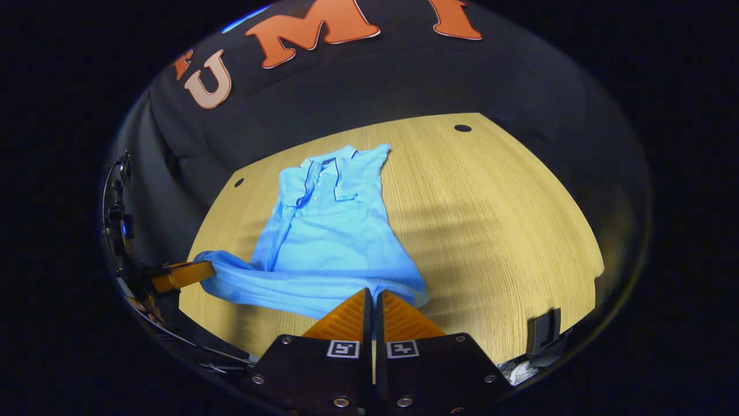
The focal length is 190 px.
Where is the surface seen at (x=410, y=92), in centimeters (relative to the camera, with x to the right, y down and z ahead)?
(12.4, -42.6, 45.0)

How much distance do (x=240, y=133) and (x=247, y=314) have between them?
27.40 inches

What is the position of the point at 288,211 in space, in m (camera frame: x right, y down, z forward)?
(-0.167, -0.003, 0.352)

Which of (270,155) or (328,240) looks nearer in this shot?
(328,240)

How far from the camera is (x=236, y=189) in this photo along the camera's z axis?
55.3cm

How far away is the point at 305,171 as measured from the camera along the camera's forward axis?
1.458ft

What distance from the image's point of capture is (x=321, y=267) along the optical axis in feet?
0.842

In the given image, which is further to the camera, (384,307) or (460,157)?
(460,157)

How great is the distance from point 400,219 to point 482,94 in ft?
1.903

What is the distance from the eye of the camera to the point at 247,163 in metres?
0.675

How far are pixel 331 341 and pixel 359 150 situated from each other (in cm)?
49.3

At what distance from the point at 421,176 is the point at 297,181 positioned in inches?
11.56

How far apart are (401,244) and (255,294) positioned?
0.710ft

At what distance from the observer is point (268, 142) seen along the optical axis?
59.6 centimetres

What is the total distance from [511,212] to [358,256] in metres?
0.260

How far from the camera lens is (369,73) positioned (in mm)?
385

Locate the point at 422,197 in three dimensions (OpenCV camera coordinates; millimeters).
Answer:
(89, -30, 311)

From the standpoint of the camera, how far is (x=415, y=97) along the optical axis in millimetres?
471

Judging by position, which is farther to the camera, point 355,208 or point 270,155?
point 270,155

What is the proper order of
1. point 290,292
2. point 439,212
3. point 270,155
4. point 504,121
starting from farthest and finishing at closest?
point 270,155
point 504,121
point 439,212
point 290,292

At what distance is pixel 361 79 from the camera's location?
1.328 feet

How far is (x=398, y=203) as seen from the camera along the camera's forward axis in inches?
12.49

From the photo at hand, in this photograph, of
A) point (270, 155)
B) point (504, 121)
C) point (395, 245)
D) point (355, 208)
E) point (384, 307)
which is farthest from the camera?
point (270, 155)
